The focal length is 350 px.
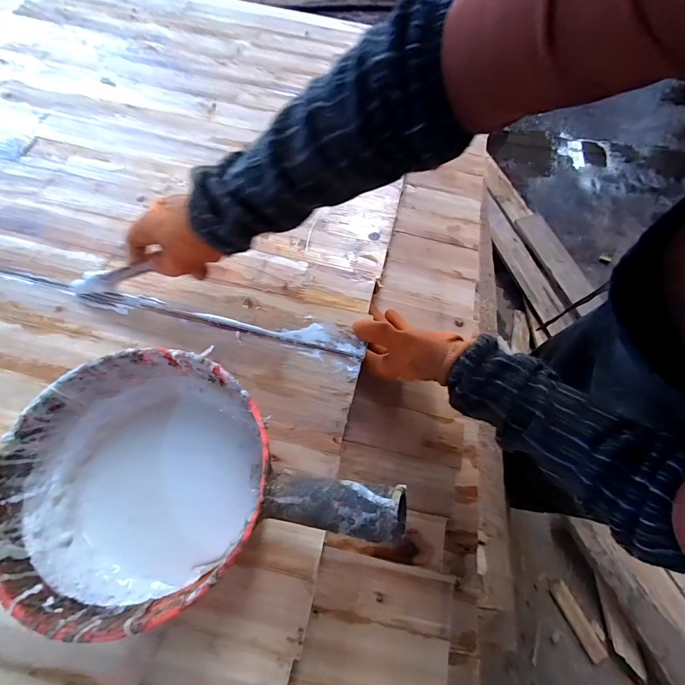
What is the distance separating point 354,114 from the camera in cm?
27.6

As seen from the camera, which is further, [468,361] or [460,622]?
[460,622]

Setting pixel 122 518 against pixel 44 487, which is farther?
pixel 122 518

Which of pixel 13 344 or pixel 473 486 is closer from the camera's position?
pixel 13 344

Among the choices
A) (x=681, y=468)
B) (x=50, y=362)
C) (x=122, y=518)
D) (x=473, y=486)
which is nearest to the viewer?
(x=681, y=468)

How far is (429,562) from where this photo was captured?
39.5cm

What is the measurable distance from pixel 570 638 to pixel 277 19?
163.6 cm

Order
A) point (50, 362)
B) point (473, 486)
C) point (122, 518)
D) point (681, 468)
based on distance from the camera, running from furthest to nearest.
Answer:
point (473, 486) → point (50, 362) → point (122, 518) → point (681, 468)

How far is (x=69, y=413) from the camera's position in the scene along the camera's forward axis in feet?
1.021

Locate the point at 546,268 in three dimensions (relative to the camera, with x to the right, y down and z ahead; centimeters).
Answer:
(82.2, -29.7, 142.1)

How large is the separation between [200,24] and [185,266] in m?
0.671

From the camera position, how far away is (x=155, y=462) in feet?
1.153

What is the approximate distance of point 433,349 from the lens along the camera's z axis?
14.92 inches

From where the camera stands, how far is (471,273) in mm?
568

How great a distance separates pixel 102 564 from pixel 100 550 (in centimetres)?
1.2

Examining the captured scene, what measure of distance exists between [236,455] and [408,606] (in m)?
0.247

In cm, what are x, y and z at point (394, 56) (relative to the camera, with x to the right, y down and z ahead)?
(3.6, -19.9, 24.6)

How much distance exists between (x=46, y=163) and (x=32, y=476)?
0.491m

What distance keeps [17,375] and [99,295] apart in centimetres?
12.3

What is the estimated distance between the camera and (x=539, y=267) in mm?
1418

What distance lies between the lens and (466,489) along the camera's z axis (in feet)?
1.667

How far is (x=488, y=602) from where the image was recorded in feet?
2.168

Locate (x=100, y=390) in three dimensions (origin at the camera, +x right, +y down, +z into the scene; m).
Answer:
(-0.221, 0.044, 0.322)
